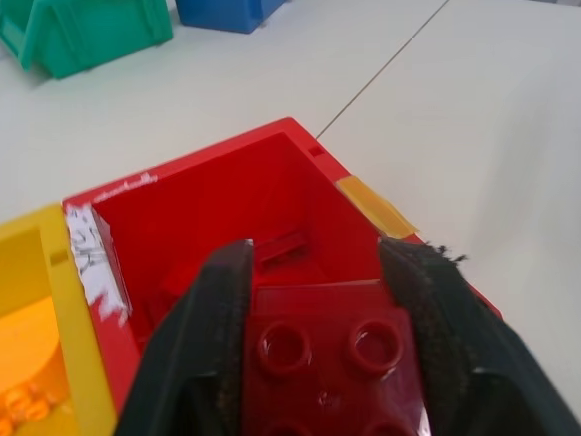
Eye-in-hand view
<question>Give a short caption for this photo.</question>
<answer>Gripper holding a block over a bin</answer>
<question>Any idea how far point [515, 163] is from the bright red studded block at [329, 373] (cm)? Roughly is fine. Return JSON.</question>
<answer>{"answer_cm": 27}</answer>
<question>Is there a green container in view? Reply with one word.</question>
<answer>Yes</answer>
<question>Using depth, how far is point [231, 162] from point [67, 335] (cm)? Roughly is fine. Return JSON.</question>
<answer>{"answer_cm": 10}</answer>
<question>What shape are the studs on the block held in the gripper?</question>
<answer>Round</answer>
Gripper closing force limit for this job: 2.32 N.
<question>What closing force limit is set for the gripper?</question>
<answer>2.32 N</answer>
